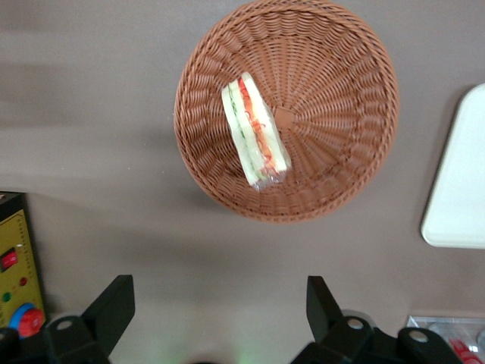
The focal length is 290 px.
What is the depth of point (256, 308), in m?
0.559
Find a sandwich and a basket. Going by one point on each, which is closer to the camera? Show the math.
Sandwich: at (254, 139), depth: about 34.4 cm
Basket: at (341, 114), depth: about 42.0 cm
Comparison: 34.4 < 42.0
Closer: sandwich
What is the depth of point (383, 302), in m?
0.559
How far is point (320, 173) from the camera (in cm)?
45.1
